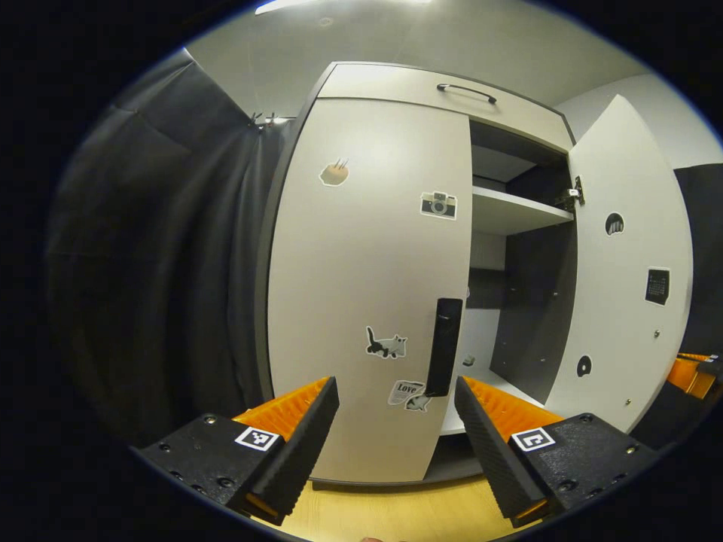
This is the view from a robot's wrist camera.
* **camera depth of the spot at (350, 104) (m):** 0.289
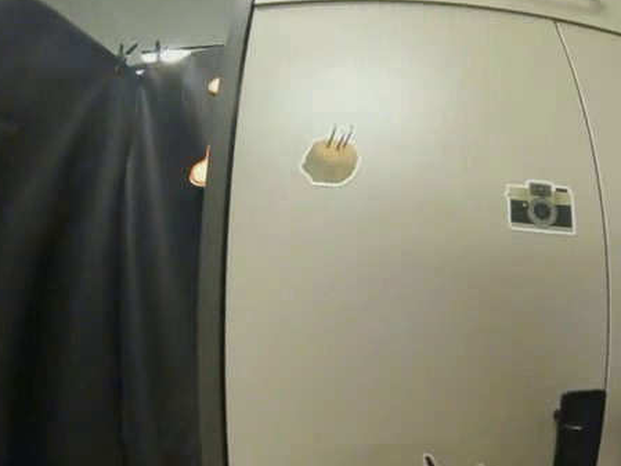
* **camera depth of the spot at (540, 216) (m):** 0.264
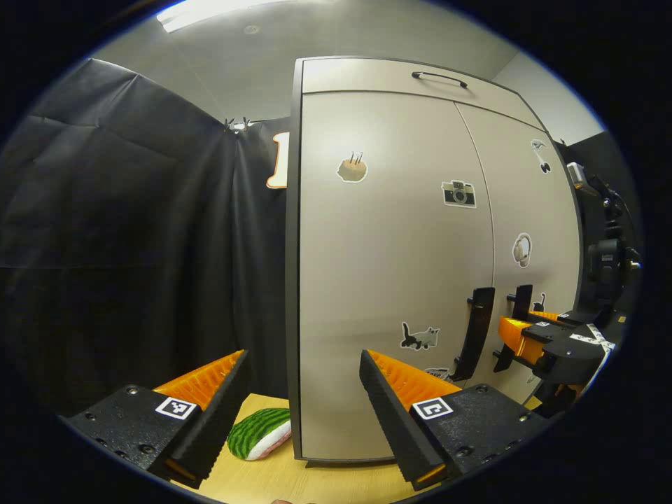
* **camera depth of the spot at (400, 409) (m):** 0.070
